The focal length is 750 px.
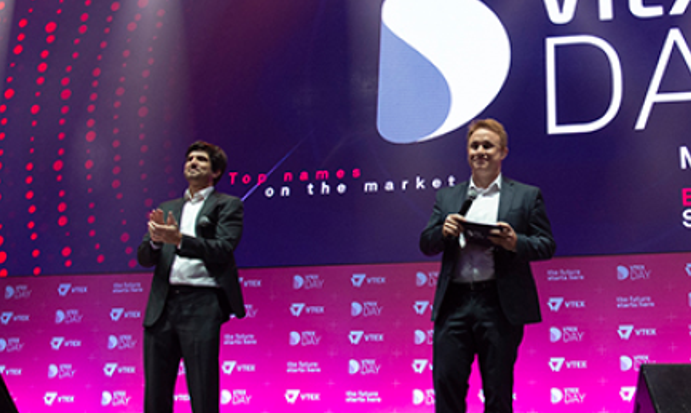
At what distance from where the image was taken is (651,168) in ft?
13.5

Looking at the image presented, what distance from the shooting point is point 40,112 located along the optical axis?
189 inches

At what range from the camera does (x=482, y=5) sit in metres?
4.56

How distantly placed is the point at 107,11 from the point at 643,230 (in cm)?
358

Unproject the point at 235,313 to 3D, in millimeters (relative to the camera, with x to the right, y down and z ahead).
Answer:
(-463, 449, 3090)

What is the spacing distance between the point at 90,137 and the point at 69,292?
3.22ft

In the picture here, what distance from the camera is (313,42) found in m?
4.65

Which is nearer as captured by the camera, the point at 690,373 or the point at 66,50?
the point at 690,373

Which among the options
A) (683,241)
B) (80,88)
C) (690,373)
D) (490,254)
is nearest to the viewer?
(690,373)

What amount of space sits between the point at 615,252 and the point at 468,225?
1.83m

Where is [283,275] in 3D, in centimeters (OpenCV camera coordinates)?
(-36, 39, 424)

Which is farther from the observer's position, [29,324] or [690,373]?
[29,324]

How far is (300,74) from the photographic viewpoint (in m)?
4.59

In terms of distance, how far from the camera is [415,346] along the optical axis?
13.2ft

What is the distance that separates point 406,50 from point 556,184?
3.93 feet

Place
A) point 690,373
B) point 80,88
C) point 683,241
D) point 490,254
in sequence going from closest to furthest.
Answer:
point 690,373 → point 490,254 → point 683,241 → point 80,88

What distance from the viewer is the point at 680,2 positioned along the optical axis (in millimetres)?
4351

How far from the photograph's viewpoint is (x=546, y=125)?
168 inches

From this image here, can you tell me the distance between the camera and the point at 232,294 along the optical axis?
10.1ft

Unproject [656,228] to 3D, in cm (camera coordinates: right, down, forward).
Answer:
(165, 12, 401)

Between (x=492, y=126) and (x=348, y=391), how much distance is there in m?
1.83

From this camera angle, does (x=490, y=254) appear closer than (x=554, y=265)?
Yes

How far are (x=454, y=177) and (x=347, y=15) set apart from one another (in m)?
1.26
